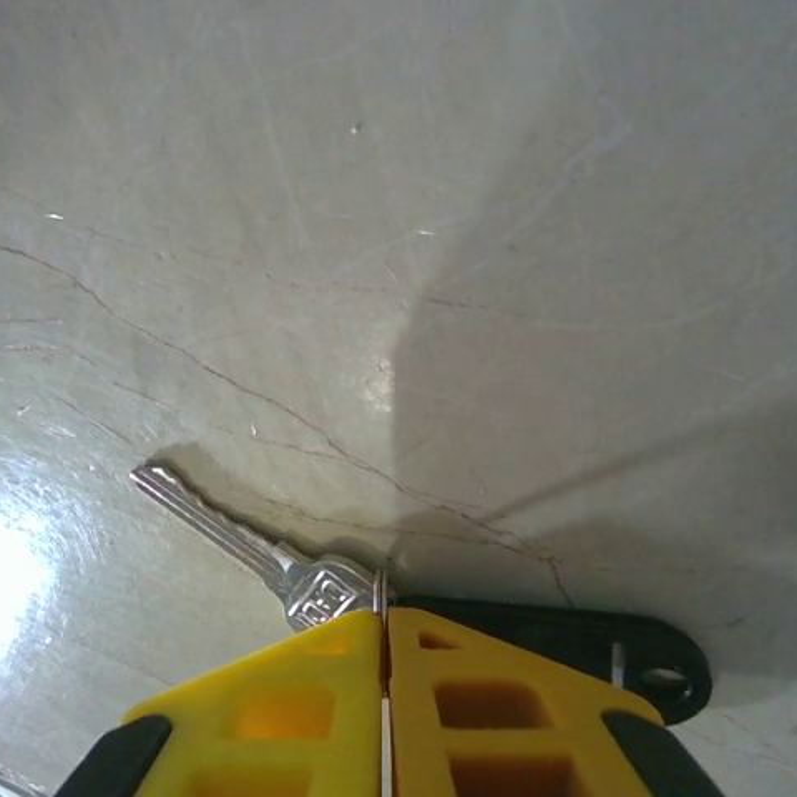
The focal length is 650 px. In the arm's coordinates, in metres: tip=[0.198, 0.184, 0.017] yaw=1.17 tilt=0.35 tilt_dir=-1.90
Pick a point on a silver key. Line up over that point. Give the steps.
Silver key: pixel (324, 588)
Where the gripper would land: (406, 597)
Gap right in the picture ~ -0.014 m
Gap up in the picture ~ -0.001 m
Picture right, in the arm's axes = (cos(yaw), sin(yaw)) = (cos(1.17), sin(1.17)) = (0.390, 0.921)
Picture up, in the arm's axes = (-sin(yaw), cos(yaw)) = (-0.921, 0.390)
Move = gap right * picture right + gap up * picture up = -0.014 * (0.390, 0.921) + (-0.001) * (-0.921, 0.390) = (-0.005, -0.013) m
Goal = tip + move = (0.198, 0.184) + (-0.005, -0.013) = (0.193, 0.171) m
Distance to move = sqrt((-0.005)**2 + (-0.013)**2) = 0.014 m
Already lined up (within 0.02 m)? 0.014 < 0.02, so yes
